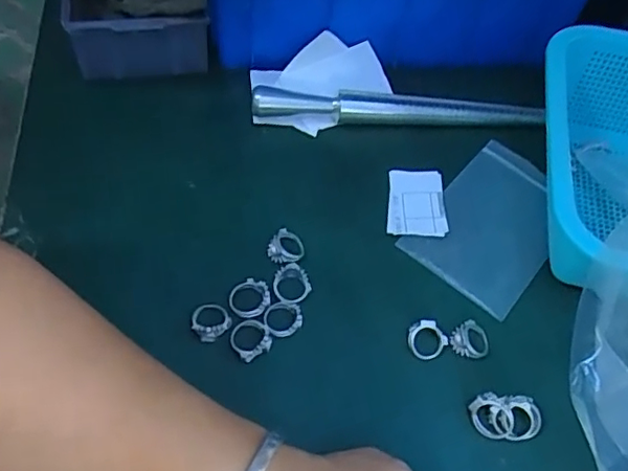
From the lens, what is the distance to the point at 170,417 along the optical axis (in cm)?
25.0

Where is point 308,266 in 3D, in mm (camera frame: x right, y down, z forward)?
(-4, 19, 362)

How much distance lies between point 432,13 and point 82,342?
32.1 centimetres

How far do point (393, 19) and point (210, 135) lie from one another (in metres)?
0.153

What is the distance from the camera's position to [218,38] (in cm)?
41.8

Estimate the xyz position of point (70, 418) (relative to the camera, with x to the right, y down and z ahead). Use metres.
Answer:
(-0.100, 0.075, 0.243)

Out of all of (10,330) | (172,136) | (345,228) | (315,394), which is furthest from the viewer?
(172,136)

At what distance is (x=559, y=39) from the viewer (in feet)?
1.253

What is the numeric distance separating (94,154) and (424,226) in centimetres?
22.9

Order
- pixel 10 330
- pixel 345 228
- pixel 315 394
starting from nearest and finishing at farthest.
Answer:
pixel 10 330, pixel 315 394, pixel 345 228

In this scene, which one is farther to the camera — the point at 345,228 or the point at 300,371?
the point at 345,228

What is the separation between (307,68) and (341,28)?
0.037 m

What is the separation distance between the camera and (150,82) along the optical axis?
1.446 feet

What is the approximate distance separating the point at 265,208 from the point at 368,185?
72 mm

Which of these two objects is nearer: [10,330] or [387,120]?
[10,330]

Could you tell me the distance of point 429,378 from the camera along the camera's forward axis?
0.334 metres

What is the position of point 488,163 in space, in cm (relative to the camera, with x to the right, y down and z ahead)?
(12.3, -5.1, 41.9)

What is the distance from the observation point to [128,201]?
1.266 ft

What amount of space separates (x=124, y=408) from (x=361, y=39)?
0.304 meters

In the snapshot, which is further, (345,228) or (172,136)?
(172,136)

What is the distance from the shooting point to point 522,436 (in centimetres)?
31.7

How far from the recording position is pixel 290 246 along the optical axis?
37.0cm

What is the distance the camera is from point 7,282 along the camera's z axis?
0.891 feet
